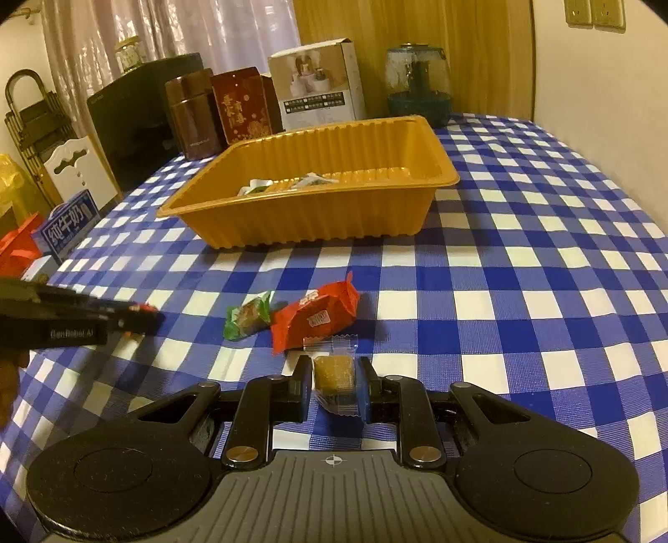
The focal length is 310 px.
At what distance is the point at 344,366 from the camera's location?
0.128 metres

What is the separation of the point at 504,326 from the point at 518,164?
1.027 feet

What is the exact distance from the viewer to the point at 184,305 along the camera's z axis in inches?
10.15

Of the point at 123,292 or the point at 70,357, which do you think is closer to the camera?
the point at 70,357

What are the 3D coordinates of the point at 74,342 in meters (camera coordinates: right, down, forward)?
(-0.163, 0.034, 0.142)

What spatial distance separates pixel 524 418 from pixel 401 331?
0.449 feet

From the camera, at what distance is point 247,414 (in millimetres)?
71

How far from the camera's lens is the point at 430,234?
10.80 inches

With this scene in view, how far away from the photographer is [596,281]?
19.6cm

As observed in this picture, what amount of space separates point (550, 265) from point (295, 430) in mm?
236

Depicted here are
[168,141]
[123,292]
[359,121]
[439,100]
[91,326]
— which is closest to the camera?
[91,326]

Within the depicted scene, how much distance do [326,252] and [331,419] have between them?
0.157 meters

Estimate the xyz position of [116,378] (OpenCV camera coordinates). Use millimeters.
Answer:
(-179, 73, 201)

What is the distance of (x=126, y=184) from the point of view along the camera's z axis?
86.1cm

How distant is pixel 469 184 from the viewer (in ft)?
1.111

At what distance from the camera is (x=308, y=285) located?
0.250m

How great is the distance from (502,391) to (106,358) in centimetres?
30.6

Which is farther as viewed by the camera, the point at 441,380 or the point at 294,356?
the point at 294,356

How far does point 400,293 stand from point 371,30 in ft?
1.924

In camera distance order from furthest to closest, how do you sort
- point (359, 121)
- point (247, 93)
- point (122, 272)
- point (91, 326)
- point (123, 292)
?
point (247, 93)
point (359, 121)
point (122, 272)
point (123, 292)
point (91, 326)

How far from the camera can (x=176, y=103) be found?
0.511 meters

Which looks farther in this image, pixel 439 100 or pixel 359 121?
pixel 439 100

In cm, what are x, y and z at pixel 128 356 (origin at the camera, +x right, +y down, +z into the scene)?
(-17.4, 5.7, 21.8)
